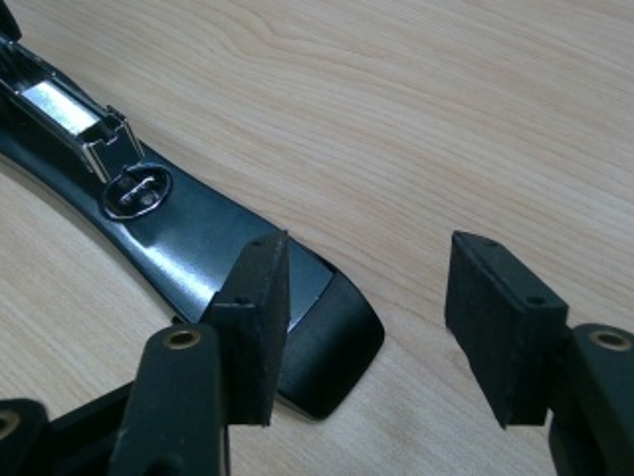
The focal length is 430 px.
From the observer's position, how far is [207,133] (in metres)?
0.212

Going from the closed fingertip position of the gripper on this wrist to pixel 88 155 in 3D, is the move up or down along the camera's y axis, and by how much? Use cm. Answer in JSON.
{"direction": "up", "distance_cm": 3.4}

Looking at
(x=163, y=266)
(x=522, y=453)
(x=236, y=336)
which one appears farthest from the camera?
(x=163, y=266)

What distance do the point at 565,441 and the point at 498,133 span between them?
0.576 ft

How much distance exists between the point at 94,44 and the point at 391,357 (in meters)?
0.241

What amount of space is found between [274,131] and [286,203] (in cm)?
4.5

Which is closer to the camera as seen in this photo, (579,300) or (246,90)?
(579,300)

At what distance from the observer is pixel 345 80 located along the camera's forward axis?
234 mm

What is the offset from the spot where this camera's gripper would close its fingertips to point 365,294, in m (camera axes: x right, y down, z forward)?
(0.005, 0.015, 0.051)

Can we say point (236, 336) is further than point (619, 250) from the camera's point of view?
No

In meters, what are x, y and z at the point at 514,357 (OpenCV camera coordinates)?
(0.033, 0.020, 0.070)

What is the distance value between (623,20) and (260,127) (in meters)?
0.245

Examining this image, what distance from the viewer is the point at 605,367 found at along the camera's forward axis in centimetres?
5.8

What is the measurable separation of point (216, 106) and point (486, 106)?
5.51 inches

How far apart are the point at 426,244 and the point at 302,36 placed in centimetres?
15.7

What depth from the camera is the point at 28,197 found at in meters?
0.191

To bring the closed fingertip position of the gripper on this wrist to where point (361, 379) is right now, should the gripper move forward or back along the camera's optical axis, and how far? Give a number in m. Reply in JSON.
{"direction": "forward", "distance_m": 0.034}

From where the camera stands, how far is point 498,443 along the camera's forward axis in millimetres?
134

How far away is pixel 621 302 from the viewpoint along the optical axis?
0.159 metres

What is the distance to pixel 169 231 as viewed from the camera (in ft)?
0.537

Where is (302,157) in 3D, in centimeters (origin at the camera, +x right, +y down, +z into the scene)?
(-0.7, -3.8, 20.2)

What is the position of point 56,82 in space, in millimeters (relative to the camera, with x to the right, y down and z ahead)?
(-98, -59, 166)

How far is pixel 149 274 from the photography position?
15.6cm

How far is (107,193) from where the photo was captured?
0.554ft

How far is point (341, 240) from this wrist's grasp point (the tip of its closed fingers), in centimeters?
6.5

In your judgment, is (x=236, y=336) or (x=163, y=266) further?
(x=163, y=266)

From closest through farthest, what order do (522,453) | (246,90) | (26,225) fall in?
(522,453) → (26,225) → (246,90)
